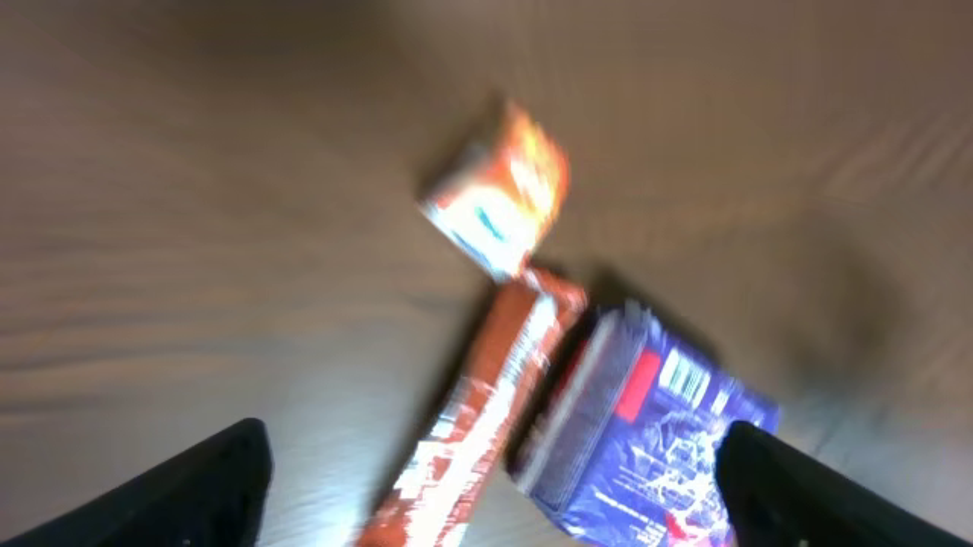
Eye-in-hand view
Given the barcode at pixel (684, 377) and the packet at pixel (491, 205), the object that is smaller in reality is the barcode.
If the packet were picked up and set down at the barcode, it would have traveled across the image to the right.
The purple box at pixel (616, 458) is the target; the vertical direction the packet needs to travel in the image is down.
